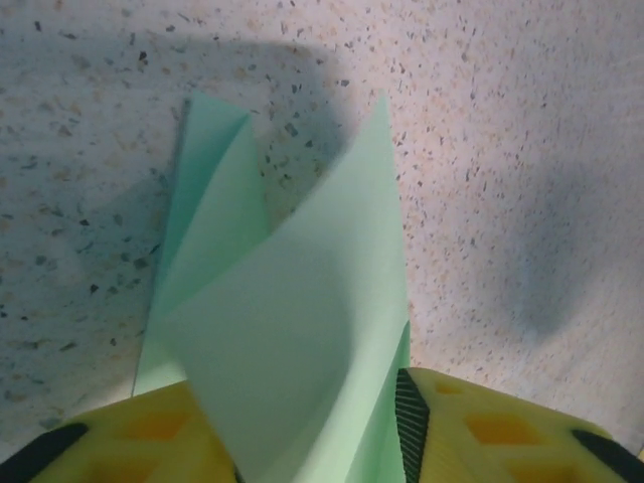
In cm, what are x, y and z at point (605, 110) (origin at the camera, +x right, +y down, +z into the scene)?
(20.7, -9.5, 28.3)

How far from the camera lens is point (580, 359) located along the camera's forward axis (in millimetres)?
293

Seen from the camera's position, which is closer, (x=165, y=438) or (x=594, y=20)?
(x=165, y=438)

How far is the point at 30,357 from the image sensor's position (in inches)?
3.37

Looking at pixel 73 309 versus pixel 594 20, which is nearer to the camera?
pixel 73 309

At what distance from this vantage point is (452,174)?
17.5cm

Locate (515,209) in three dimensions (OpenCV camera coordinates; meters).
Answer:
(0.106, -0.017, 0.213)

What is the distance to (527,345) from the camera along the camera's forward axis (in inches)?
9.30

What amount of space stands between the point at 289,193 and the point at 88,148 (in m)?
0.056

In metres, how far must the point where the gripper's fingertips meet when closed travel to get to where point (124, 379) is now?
0.051

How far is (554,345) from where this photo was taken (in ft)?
0.859

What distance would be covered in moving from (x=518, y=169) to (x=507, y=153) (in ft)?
0.050

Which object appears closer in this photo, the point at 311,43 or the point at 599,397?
the point at 311,43

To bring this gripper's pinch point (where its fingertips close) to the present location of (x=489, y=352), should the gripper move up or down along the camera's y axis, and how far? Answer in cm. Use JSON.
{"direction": "down", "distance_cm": 2.6}

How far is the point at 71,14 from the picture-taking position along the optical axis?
3.35 inches

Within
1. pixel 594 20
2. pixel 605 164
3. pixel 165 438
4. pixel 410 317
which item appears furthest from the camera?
pixel 605 164

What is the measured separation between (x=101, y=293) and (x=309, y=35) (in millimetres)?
96

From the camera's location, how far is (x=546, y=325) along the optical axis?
25.1cm

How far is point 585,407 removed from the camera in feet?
1.016

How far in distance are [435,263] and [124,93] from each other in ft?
0.437

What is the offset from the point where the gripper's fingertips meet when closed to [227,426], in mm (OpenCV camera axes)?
(-17, -2, -26)

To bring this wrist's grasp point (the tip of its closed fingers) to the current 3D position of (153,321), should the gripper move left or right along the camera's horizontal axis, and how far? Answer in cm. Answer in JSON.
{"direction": "left", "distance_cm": 4.5}

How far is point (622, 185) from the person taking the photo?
1.049ft

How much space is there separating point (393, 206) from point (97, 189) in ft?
0.326

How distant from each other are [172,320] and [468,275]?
14.1 cm

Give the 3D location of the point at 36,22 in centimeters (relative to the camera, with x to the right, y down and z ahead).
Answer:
(-6.0, -4.6, 8.2)

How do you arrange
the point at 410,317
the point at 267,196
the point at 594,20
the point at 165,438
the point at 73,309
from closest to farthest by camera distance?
the point at 165,438 → the point at 73,309 → the point at 267,196 → the point at 410,317 → the point at 594,20
